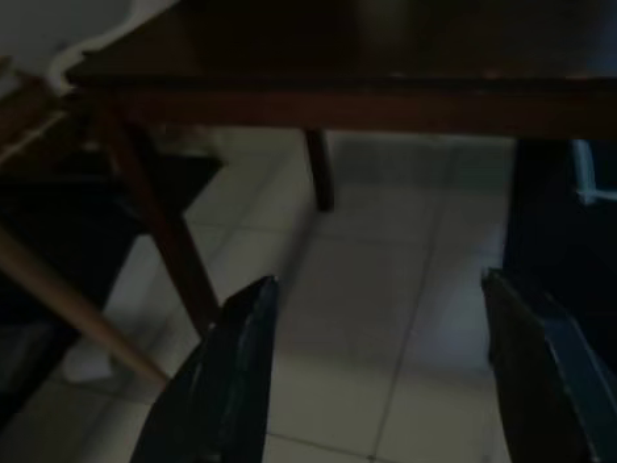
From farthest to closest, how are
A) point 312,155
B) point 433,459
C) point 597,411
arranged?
point 312,155 > point 433,459 > point 597,411

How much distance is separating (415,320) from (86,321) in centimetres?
59.6

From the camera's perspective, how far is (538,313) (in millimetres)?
86

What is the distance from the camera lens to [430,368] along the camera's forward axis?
951 millimetres

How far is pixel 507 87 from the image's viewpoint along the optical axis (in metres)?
0.42

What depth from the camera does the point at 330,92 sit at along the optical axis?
1.588ft

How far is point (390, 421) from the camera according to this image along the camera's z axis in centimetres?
89.2

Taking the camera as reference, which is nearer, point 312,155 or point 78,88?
point 78,88

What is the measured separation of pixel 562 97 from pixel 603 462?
41.2 centimetres

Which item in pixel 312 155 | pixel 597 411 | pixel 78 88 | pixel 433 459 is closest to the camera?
pixel 597 411

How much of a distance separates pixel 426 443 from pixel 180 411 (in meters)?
0.86

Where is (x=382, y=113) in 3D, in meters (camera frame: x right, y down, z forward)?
(0.068, -0.109, 0.480)

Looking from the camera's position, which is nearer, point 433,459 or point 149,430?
point 149,430

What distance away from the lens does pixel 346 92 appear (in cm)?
47.7

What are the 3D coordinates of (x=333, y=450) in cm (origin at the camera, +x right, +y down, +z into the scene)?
(4.1, 36.2, 87.1)

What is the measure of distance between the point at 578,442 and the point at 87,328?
891mm

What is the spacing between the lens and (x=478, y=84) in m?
0.43

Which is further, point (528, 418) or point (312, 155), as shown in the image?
point (312, 155)

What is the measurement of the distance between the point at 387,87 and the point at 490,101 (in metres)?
0.09

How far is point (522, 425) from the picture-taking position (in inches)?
3.35

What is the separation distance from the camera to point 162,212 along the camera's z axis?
731mm

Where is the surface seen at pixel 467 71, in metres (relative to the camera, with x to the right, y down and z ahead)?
(0.133, -0.134, 0.432)
